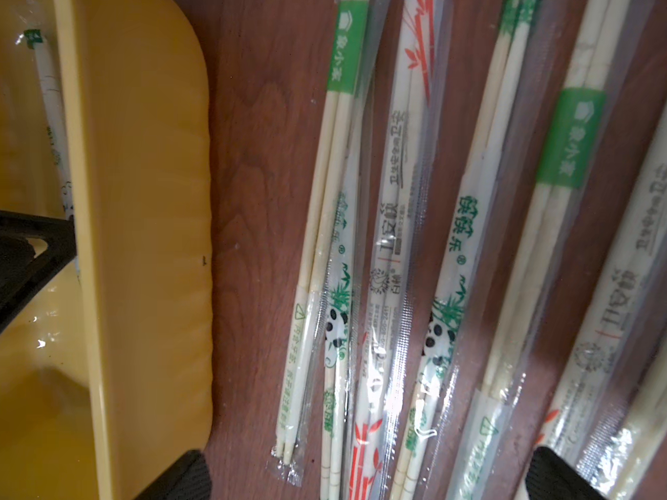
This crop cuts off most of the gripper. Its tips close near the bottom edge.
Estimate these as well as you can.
Operator: How far apart are the jaw tips and the shallow yellow tray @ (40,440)?
A. 0.150 m
B. 0.218 m
Robot: B
